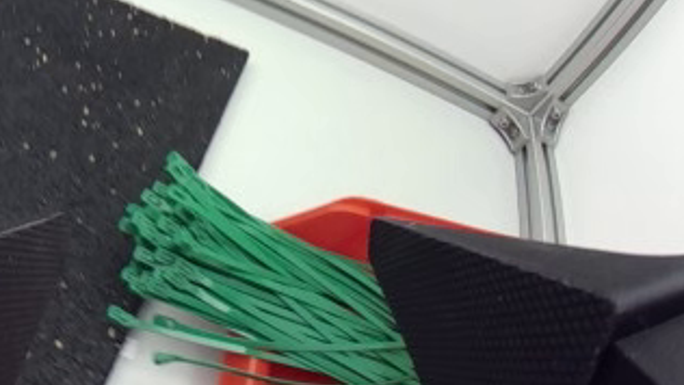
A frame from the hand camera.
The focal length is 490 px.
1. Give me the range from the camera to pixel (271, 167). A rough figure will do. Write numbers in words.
forty-four centimetres
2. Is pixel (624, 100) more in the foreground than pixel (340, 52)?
yes
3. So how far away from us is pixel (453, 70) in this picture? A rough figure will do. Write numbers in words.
fifty-nine centimetres
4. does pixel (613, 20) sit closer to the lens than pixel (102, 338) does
no
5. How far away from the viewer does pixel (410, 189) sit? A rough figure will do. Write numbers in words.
fifty centimetres
